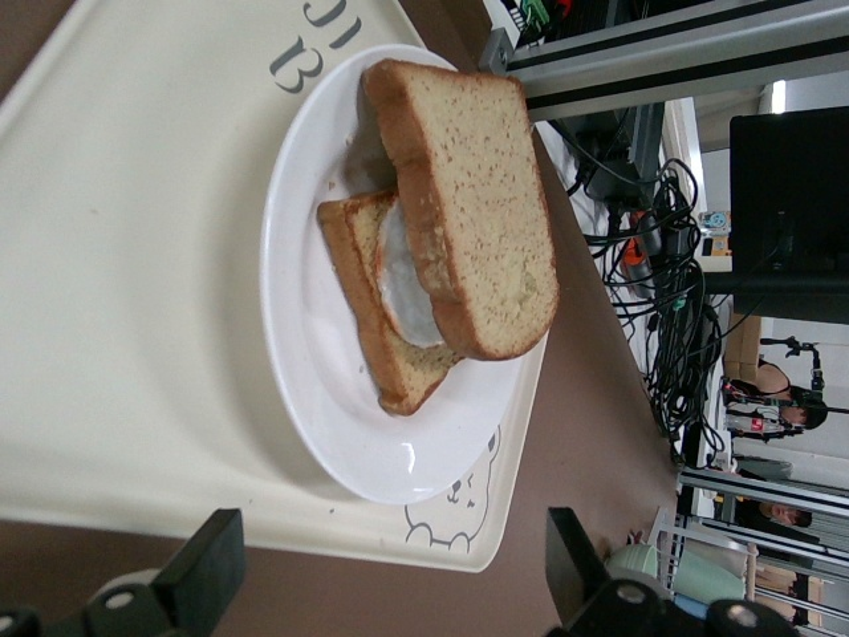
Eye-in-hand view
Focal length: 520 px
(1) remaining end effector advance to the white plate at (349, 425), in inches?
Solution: About 3.1 inches along the axis.
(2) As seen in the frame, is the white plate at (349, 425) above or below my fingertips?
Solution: In the frame, the white plate at (349, 425) is above the fingertips.
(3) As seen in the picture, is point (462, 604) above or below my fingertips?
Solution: In the picture, point (462, 604) is below the fingertips.
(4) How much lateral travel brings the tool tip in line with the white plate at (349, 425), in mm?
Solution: Close to 27 millimetres left.
